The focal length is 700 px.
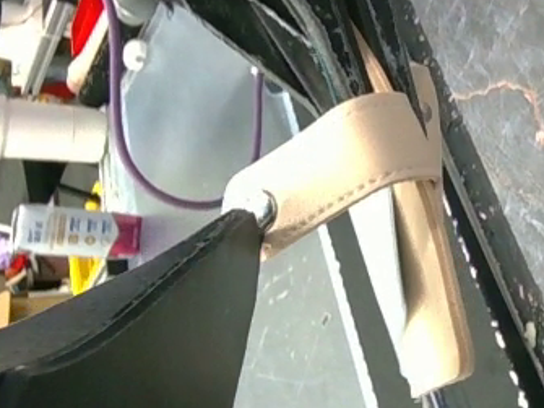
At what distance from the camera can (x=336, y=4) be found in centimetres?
15.8

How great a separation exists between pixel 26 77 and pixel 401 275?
147.3 centimetres

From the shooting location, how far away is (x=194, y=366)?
11.4cm

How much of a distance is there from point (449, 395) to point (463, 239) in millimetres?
89

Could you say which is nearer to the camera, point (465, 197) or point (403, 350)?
point (403, 350)

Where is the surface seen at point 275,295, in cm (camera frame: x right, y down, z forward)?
(0.6, 7.2, 58.5)

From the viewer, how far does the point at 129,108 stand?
0.988 metres

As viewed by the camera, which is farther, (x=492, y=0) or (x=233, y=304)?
(x=492, y=0)

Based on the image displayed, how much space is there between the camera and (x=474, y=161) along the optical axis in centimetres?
39.8

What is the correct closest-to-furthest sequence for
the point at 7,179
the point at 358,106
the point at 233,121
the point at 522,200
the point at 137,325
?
the point at 137,325 → the point at 358,106 → the point at 522,200 → the point at 233,121 → the point at 7,179

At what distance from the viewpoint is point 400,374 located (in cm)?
43.4

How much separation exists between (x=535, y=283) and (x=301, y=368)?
0.232 m

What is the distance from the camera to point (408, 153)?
14.7 centimetres

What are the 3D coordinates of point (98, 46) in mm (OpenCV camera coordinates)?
(-234, -221, 1032)

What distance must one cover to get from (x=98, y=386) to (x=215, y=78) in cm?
67.3

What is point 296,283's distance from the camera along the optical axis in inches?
21.82

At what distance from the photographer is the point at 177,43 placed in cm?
85.0

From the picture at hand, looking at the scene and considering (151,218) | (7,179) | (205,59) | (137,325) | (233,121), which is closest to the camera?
(137,325)

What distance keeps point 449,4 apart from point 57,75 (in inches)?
47.34

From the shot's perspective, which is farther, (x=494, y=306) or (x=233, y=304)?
(x=494, y=306)

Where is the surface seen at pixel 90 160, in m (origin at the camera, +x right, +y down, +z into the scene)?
(-0.252, -0.066, 1.086)

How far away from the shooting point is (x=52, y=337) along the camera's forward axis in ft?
0.291

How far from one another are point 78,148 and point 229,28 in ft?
2.958
